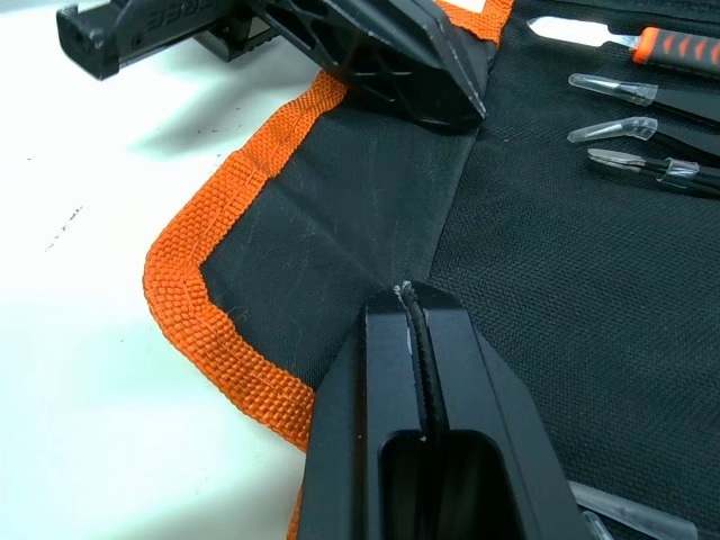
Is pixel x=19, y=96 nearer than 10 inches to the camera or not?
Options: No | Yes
Yes
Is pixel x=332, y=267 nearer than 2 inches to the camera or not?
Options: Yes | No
No
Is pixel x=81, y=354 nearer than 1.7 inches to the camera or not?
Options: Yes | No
No
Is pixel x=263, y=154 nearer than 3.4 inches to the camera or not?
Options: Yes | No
No
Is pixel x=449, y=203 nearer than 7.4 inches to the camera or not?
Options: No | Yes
Yes
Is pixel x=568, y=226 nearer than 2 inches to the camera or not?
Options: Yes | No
No
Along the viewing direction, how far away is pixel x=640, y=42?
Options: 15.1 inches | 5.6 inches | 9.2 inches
5.6 inches
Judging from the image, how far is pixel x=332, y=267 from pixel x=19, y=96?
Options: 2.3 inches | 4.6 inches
4.6 inches
